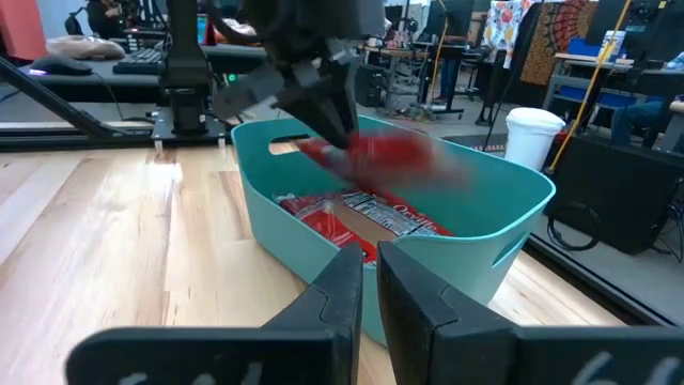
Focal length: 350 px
Are the gripper fingertips closer than 100 millimeters to the teal basket at (487, 212)? No.
